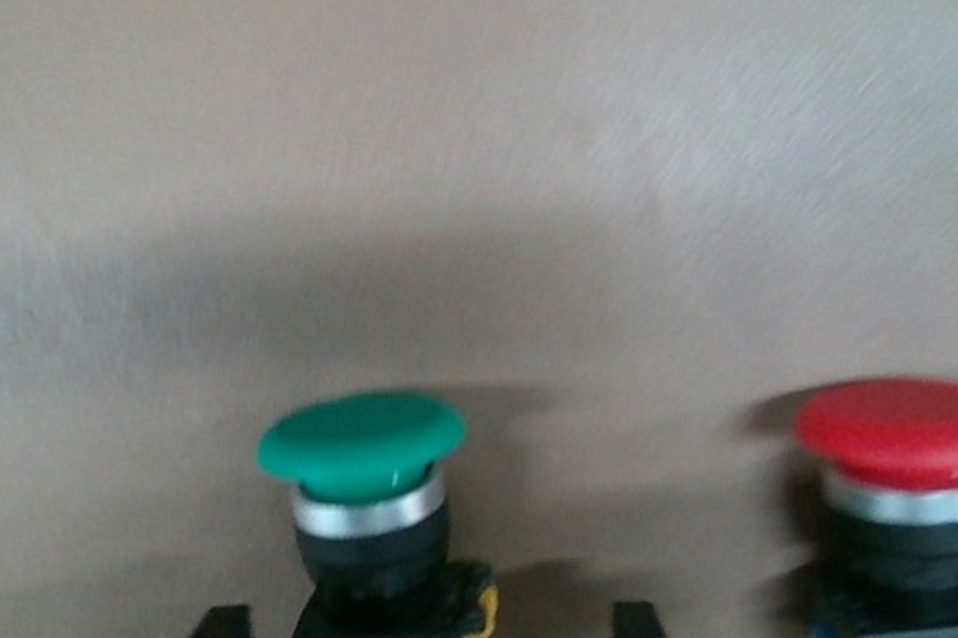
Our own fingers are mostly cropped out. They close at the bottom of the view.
Operator: How would you describe where the red-capped button at [904, 434] is, relative to the fingers, on all three gripper axes (cm)?
Robot: right by 8.1 cm, up by 4.5 cm, back by 1.8 cm
Operator: How much should the hand move in the plane at right angles to the fingers to point right at the green-capped button at [362, 447] (cm)?
Robot: left by 1.1 cm, up by 4.1 cm
Operator: please estimate depth for the green-capped button at [362, 447]
Answer in cm.
Robot: 14.9 cm
